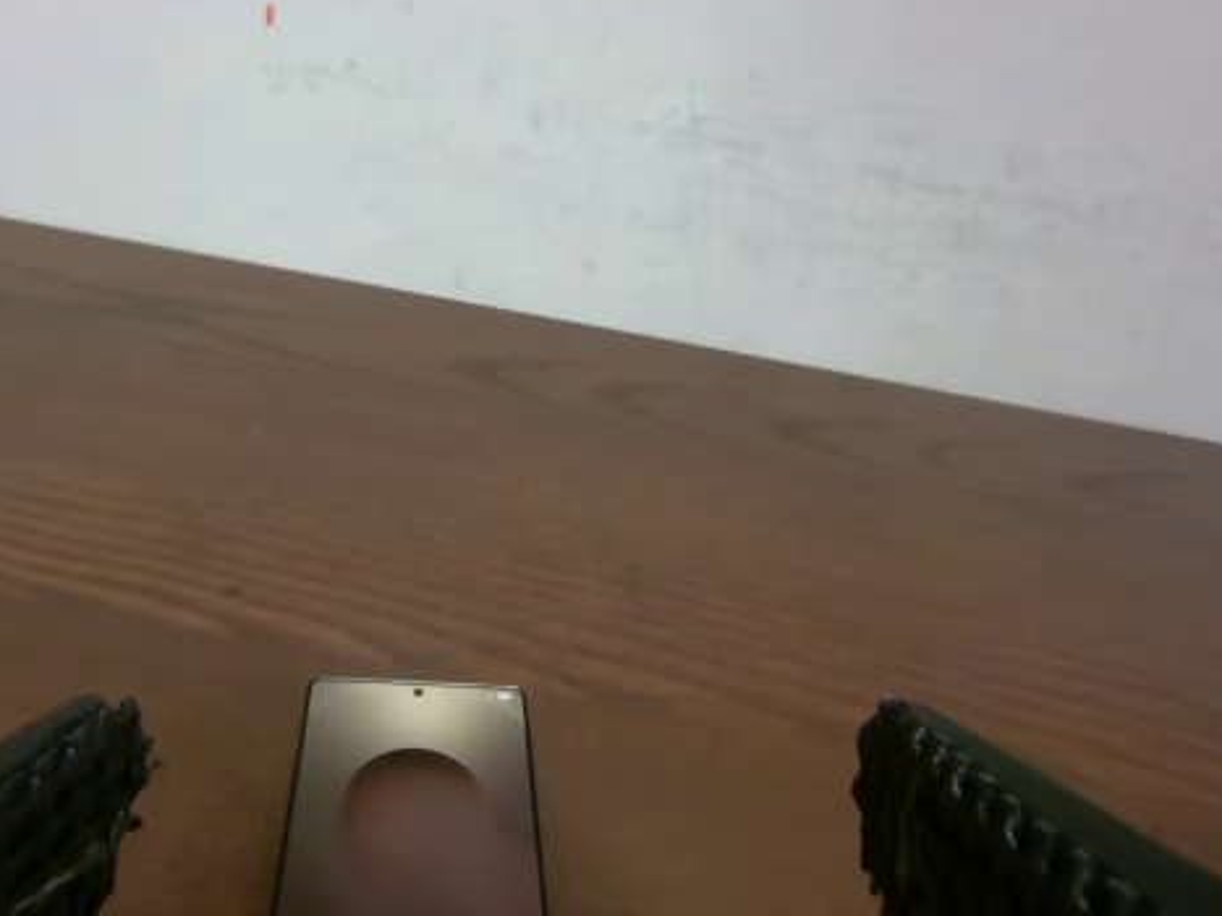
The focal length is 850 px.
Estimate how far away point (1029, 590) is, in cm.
42.9
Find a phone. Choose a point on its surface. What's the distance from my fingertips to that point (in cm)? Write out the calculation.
Where the fingertips would meet: at (496, 747), depth ≈ 9.5 cm
Phone: at (412, 807), depth ≈ 27.0 cm
Ahead = object depth - fingertip depth = 27.0 - 9.5 = 17.5 cm
Right of the fingertips ≈ -2.9 cm
Down from the fingertips ≈ 8.1 cm
Total distance = √(ahead² + right² + down²) = √(17.5² + (-2.9)² + 8.1²) = 19.5 cm
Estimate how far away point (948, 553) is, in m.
0.444
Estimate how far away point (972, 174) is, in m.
0.549
